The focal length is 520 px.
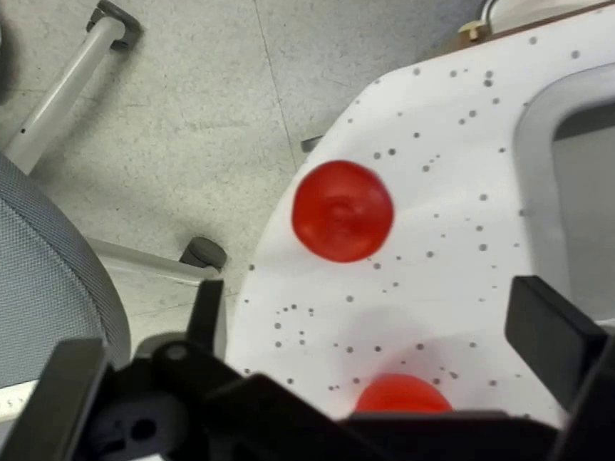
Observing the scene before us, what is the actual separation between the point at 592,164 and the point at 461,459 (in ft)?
0.82

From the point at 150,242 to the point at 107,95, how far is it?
0.23 m

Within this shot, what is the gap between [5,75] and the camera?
0.77 m

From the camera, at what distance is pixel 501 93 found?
0.22 metres

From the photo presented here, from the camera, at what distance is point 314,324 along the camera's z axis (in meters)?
0.25

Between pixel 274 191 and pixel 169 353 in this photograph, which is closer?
pixel 169 353

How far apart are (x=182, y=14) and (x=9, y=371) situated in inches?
21.48

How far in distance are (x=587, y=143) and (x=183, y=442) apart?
0.868 ft

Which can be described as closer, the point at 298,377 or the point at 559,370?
the point at 559,370

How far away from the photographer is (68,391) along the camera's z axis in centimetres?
9.6

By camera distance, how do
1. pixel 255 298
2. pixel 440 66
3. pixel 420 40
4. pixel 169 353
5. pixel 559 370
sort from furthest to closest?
pixel 420 40, pixel 255 298, pixel 440 66, pixel 559 370, pixel 169 353

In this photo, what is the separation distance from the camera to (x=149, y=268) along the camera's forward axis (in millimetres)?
709

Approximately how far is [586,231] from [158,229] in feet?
2.09

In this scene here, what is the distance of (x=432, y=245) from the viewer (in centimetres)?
23.9

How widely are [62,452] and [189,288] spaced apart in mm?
771

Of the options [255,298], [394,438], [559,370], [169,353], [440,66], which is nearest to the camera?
[394,438]

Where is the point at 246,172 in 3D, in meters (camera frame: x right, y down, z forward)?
(-0.090, -0.086, 0.774)

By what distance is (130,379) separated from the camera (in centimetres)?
10.9

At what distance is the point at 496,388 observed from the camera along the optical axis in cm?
25.6

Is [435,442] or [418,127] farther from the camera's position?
[418,127]

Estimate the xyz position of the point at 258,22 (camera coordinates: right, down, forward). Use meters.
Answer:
(-0.069, -0.289, 0.727)

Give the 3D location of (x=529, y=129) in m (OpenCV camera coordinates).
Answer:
(0.092, -0.042, 0.222)

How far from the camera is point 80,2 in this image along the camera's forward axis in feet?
2.42
